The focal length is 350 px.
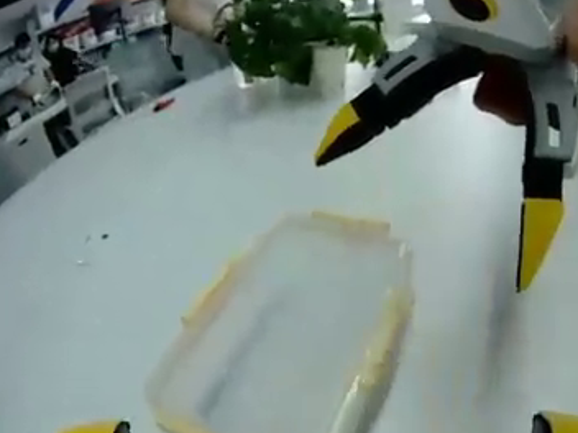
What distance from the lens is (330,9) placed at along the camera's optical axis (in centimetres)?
64.8

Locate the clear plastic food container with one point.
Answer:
(286, 346)

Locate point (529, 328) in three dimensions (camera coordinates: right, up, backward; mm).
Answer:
(188, -84, -215)

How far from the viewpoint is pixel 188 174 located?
0.527 m

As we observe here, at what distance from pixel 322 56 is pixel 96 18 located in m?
3.714

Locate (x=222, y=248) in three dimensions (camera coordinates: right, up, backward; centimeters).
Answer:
(-7.0, -3.2, -36.2)

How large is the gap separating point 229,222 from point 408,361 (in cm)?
25.3

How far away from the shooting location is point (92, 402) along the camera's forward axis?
0.228m

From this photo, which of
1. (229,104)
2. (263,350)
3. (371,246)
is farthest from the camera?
(229,104)

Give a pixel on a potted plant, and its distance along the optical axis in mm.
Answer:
[289, 28], 639 mm

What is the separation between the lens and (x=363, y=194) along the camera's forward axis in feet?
1.311

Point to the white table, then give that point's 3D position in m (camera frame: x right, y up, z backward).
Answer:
(46, 296), at (-0.309, -0.086, -0.354)

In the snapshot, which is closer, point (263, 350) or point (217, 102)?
point (263, 350)

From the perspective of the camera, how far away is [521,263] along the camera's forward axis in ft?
0.472

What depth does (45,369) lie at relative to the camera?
0.261m

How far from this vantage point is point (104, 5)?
2.962 metres

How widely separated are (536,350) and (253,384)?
0.704ft

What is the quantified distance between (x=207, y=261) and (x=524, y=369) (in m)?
0.302

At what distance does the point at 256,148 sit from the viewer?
56.0 centimetres

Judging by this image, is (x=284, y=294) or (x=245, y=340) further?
(x=284, y=294)
